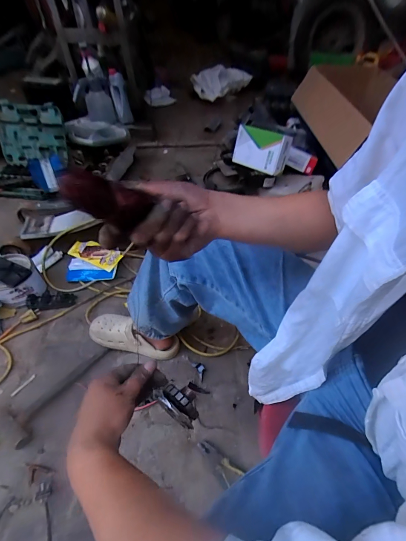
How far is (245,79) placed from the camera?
2.243 metres

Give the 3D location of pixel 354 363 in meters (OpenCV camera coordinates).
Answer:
(0.213, 0.131, 0.359)

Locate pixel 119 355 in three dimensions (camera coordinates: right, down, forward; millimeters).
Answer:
(-237, 257, 830)

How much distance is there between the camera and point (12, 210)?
129.1cm

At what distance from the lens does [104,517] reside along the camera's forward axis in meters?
0.199

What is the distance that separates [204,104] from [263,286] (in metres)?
2.050

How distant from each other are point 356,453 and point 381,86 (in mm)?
2123

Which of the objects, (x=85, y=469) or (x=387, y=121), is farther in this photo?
(x=387, y=121)

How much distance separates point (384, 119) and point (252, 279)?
10.73 inches

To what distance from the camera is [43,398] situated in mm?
741

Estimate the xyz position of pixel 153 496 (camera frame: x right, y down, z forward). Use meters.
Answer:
(-0.040, 0.187, 0.215)

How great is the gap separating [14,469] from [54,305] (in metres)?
0.457

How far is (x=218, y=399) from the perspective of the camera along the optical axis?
0.724 metres

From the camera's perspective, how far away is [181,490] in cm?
58.7

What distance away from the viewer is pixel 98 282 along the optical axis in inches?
39.81

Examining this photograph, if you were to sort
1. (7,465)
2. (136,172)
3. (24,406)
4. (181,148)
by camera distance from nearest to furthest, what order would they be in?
1. (7,465)
2. (24,406)
3. (136,172)
4. (181,148)

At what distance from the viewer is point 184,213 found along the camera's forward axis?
0.292m

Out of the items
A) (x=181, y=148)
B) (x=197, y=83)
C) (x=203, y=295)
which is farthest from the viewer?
(x=197, y=83)

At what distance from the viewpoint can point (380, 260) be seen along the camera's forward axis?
0.258 meters

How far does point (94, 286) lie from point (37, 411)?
0.422m

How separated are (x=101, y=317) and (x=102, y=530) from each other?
678 mm

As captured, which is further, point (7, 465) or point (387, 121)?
point (7, 465)
